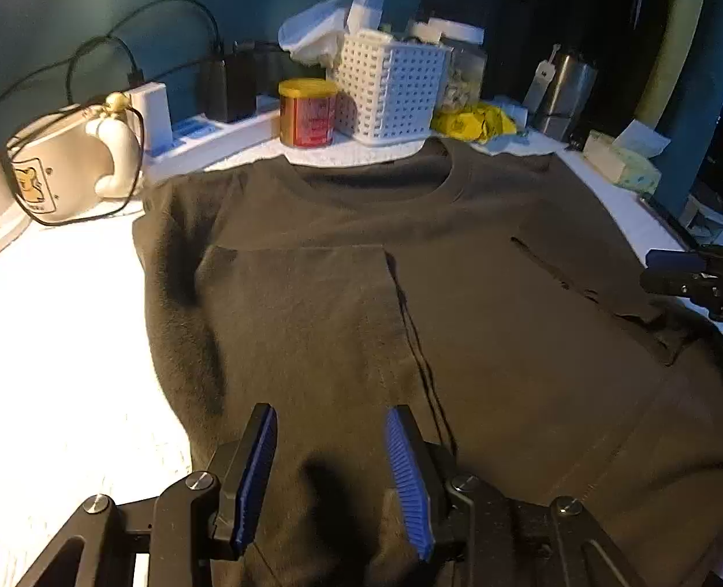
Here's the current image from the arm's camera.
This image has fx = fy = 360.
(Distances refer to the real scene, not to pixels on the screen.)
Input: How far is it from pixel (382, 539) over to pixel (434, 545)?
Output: 6.9 cm
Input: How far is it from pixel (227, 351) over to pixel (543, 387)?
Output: 17.0 cm
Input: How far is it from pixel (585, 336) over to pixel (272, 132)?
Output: 33.3 cm
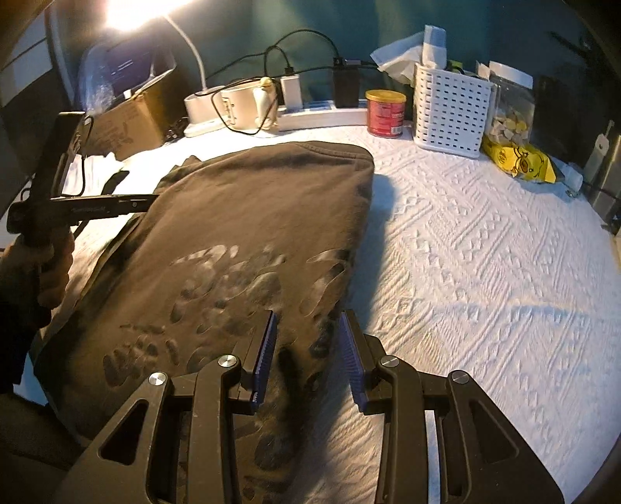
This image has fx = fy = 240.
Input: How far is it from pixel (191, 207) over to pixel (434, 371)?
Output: 23.6 cm
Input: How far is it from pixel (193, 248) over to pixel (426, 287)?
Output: 18.1 cm
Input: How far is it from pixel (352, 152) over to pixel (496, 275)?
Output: 17.7 cm
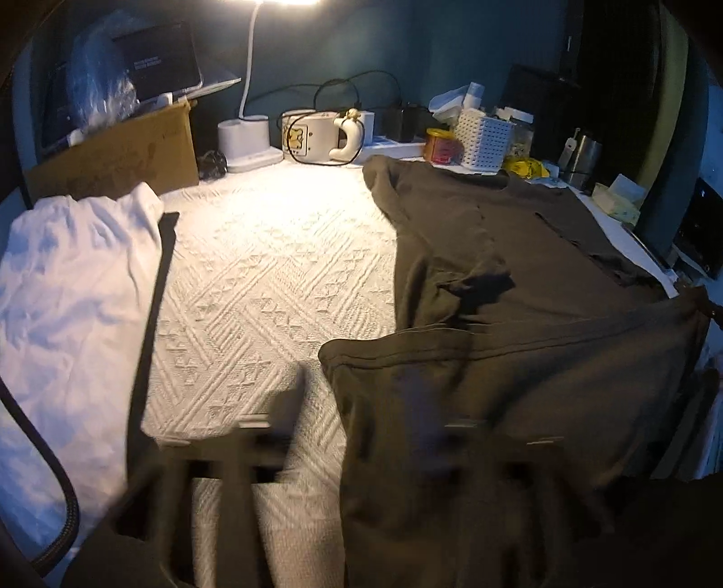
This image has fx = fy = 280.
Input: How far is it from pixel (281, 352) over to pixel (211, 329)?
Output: 5.5 cm
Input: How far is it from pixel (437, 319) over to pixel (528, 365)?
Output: 7.1 cm
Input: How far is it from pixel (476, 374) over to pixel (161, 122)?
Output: 41.7 cm
